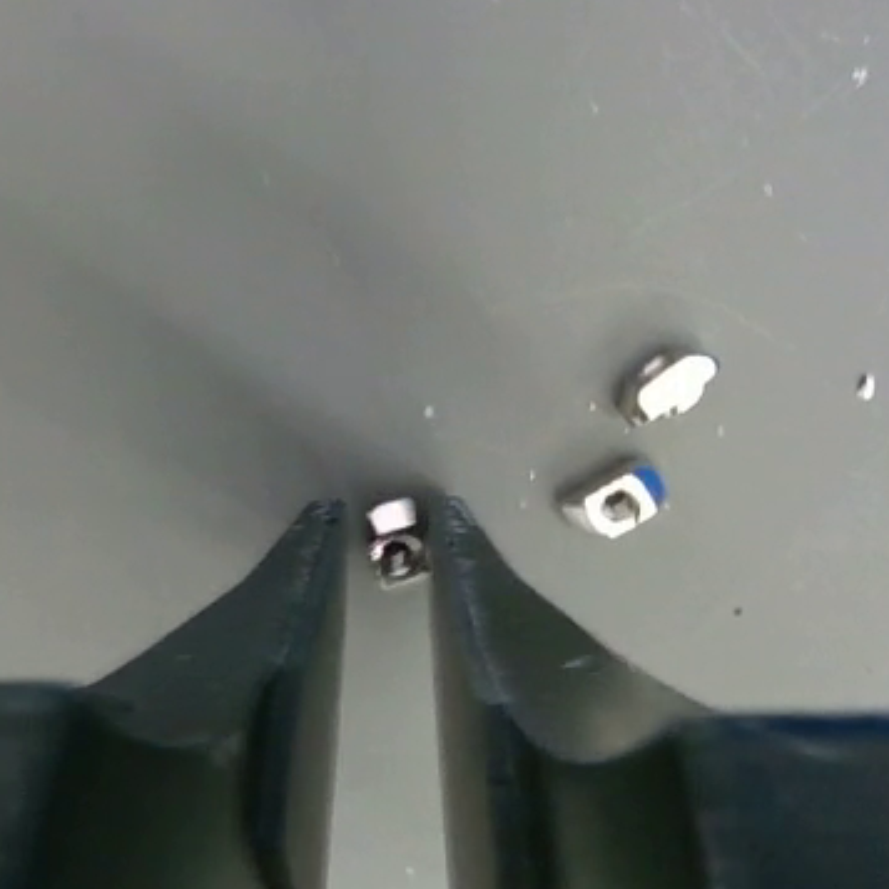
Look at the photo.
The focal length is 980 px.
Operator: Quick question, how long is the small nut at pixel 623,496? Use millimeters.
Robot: 14 mm
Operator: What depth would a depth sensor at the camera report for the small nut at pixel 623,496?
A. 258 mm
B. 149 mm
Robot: B
